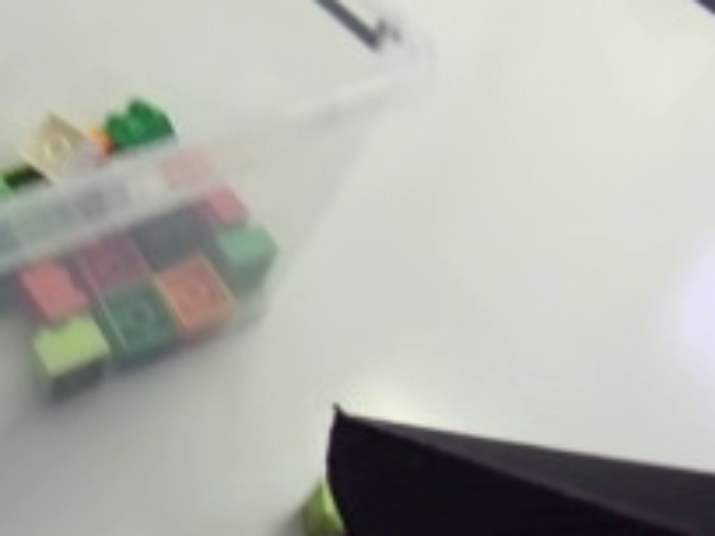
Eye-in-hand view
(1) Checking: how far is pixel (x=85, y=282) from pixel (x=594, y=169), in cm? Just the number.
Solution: 45.3
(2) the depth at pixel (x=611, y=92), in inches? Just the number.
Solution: 27.8
